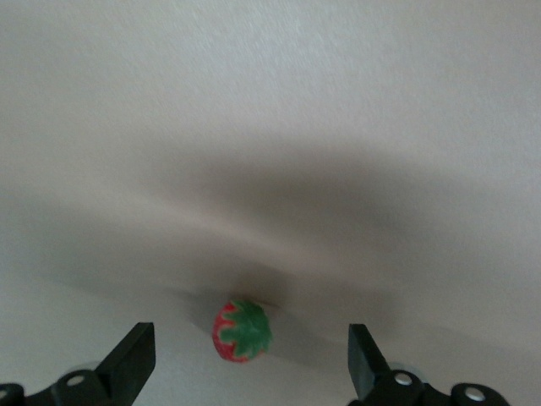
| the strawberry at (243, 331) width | 1.3 inches. |
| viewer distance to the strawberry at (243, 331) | 6.5 inches. |
